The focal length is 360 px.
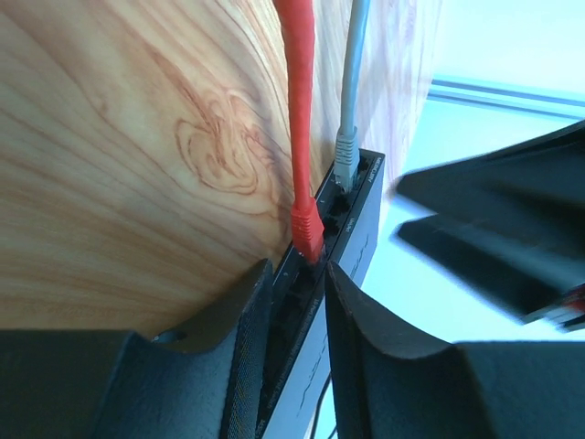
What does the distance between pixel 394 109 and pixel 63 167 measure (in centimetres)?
30.8

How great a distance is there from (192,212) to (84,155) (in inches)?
1.39

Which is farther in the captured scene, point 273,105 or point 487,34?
point 487,34

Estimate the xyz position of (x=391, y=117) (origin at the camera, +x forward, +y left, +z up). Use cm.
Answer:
(32.0, -8.4, 9.4)

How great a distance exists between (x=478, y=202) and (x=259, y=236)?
91mm

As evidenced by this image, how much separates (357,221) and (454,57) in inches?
17.78

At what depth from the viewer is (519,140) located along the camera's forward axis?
20.61 inches

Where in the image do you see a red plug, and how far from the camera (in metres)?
(306, 230), 0.146 metres

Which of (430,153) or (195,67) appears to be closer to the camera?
(195,67)

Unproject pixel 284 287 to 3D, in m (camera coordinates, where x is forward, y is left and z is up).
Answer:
(0.158, 0.006, -0.029)

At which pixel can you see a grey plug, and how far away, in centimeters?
[345,153], 16.3 centimeters

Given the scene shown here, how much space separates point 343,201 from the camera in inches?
7.22

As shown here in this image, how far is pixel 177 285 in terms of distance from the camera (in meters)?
0.098

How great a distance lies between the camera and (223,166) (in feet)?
0.336

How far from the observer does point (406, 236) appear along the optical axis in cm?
21.3

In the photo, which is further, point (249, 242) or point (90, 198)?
point (249, 242)

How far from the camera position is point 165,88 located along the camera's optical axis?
75mm

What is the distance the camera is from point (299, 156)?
119 millimetres

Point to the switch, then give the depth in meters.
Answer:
(358, 240), 0.189 meters

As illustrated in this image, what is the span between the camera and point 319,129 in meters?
0.165
